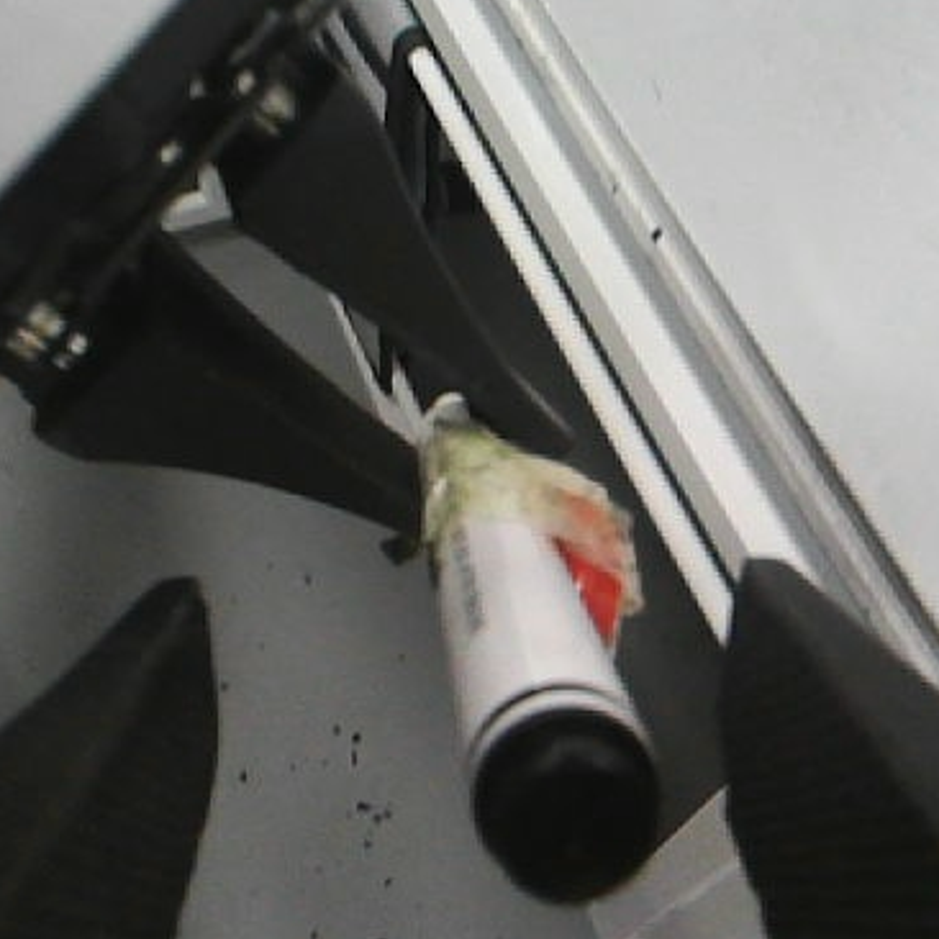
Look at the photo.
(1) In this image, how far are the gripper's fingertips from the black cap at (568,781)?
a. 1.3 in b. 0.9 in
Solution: b
